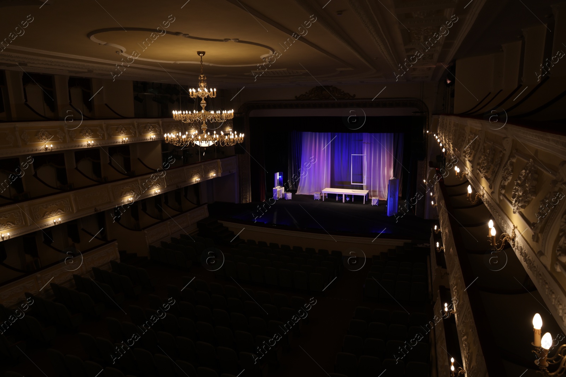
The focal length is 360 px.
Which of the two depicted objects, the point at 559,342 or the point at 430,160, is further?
the point at 430,160

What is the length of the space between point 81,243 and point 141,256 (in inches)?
79.7

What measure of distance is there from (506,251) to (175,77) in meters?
11.1

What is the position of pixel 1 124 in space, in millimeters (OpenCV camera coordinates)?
(-7059, -1613, 8945)

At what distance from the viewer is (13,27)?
4977mm

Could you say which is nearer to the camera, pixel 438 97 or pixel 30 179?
pixel 30 179

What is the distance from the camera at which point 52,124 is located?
10.2 m

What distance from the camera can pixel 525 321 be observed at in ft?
12.6

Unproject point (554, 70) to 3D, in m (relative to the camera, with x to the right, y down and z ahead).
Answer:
(3.13, -1.36, 4.11)

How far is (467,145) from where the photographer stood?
487 cm

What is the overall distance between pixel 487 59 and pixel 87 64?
9.12 metres

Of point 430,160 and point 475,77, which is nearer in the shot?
point 475,77

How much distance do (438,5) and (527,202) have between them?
2946 millimetres

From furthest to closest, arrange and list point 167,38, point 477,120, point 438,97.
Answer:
point 438,97, point 167,38, point 477,120

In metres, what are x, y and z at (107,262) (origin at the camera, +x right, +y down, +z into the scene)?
(-5.76, 2.44, 11.74)

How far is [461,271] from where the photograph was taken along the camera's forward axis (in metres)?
3.89

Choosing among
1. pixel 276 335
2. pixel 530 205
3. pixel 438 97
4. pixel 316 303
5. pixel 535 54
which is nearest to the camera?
pixel 530 205

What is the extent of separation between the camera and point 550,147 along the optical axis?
2061 millimetres

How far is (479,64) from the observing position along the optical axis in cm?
791

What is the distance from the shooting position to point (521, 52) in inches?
237

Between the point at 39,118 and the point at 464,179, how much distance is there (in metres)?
12.4

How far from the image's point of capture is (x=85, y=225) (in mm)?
12570

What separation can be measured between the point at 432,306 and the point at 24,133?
38.7 ft
